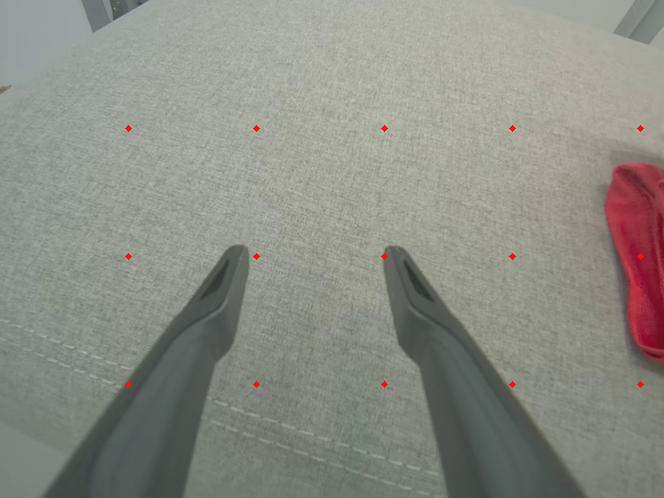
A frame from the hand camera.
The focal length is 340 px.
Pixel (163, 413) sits 60 millimeters from the camera.
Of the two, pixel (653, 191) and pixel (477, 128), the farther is pixel (477, 128).
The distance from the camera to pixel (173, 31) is 224 millimeters.
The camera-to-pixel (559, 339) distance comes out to 140 millimeters.
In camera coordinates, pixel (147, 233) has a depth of 137 millimeters.
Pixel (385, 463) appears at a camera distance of 116 millimeters.
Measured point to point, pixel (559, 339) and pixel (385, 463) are 85 millimeters apart.
